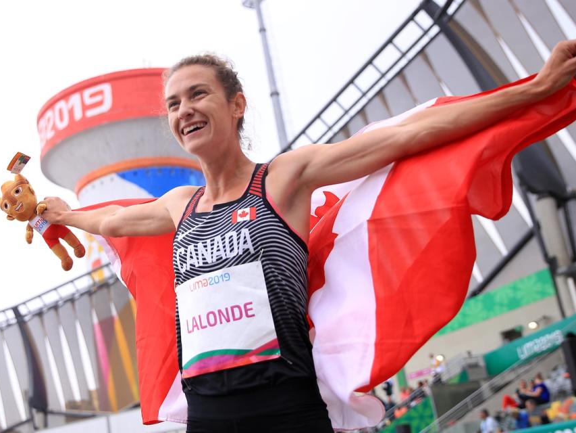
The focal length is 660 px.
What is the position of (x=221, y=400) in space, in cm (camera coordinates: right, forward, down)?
(-21, 205, 57)

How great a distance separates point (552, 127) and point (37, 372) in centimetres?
2505

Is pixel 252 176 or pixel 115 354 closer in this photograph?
pixel 252 176

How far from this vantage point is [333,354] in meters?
2.12

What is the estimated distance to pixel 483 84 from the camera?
1390 centimetres

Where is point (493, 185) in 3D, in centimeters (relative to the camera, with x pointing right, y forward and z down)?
(67, 216, -10)

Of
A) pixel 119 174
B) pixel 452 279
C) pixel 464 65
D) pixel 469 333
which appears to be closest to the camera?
pixel 452 279

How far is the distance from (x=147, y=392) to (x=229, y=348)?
0.78 meters

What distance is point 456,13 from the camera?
1369cm

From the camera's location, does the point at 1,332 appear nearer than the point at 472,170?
No

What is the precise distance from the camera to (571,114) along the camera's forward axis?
2031 mm

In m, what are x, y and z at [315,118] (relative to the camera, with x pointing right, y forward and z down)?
(0.65, 15.91, -2.37)

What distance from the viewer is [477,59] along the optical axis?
1387cm

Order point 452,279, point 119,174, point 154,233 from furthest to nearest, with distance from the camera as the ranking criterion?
point 119,174
point 154,233
point 452,279

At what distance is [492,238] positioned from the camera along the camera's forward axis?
17.8m

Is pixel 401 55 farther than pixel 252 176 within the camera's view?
Yes

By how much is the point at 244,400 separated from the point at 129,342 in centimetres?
2040

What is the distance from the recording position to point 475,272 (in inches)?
745

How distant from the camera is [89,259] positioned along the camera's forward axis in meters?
24.9

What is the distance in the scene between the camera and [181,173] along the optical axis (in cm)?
2496

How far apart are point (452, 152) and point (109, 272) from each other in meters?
21.6

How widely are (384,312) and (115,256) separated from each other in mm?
1463

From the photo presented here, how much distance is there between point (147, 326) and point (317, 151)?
41.7 inches
